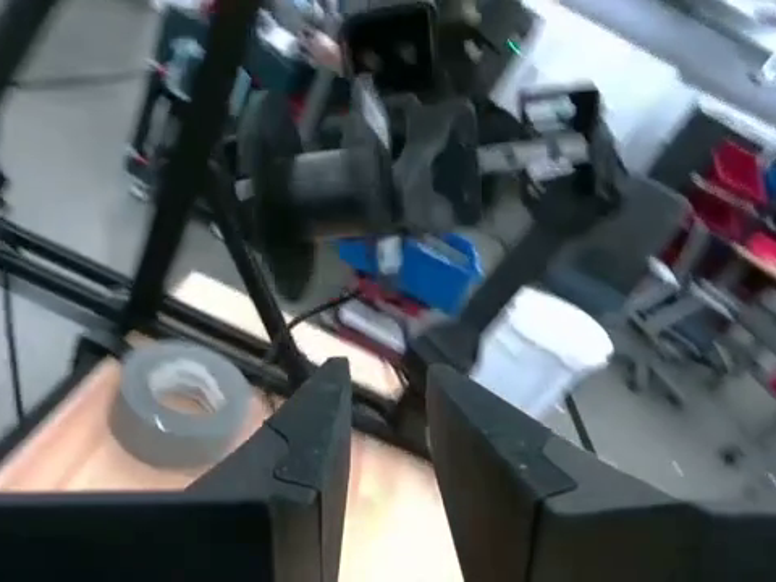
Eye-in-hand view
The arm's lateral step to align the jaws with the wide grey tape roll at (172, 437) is 168 mm to the left.
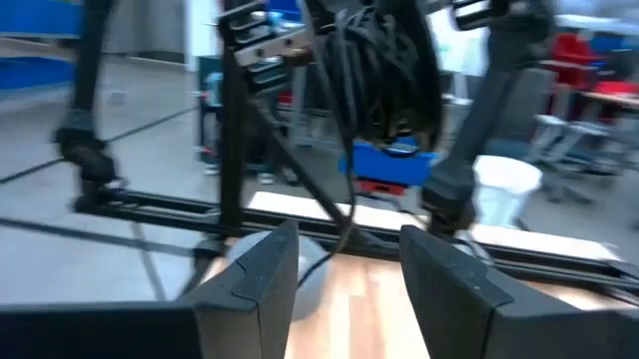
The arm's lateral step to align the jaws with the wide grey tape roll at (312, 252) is 24 mm to the left.
